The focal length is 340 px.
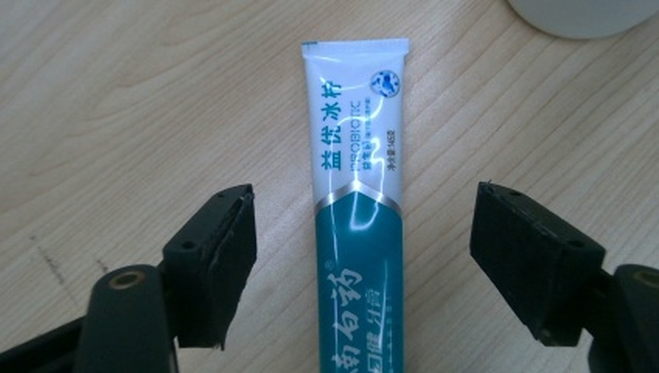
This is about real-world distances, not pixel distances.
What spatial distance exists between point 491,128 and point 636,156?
0.058 m

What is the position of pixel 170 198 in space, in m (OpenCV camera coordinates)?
(-0.076, 0.005, 0.159)

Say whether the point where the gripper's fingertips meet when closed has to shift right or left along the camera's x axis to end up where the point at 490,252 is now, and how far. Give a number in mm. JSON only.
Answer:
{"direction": "right", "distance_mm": 35}

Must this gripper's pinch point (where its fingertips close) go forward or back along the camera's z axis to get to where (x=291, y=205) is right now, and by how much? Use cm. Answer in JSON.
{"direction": "forward", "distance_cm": 3.9}

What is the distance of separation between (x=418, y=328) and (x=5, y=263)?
0.659 feet

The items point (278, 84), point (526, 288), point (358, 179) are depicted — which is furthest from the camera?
point (278, 84)

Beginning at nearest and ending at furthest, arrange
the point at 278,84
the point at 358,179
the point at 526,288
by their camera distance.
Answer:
the point at 526,288, the point at 358,179, the point at 278,84

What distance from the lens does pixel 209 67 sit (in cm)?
16.2

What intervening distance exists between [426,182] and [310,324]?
8.0cm

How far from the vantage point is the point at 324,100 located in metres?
0.139

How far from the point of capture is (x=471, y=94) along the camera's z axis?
0.484 ft

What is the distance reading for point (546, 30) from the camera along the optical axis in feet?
0.467

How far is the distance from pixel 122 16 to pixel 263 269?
0.146 meters

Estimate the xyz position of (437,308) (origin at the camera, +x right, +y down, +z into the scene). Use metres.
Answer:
(0.045, 0.051, 0.142)

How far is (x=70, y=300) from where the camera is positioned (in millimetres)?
161

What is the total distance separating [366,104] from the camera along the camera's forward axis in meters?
0.137

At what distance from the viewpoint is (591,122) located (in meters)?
0.141

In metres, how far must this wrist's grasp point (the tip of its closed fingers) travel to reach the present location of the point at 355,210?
0.016

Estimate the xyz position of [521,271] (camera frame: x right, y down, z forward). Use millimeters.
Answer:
(46, 20, 80)

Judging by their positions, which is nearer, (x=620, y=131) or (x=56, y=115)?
(x=620, y=131)

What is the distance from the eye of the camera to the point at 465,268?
0.466 feet

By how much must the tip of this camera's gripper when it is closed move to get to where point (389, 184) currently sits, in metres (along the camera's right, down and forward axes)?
(0.014, -0.008, 0.019)

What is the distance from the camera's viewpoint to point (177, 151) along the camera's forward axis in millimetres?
161

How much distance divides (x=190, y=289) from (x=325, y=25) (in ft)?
0.439

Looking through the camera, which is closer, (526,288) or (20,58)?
(526,288)

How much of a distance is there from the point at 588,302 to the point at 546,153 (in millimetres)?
91

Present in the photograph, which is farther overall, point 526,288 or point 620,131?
point 620,131
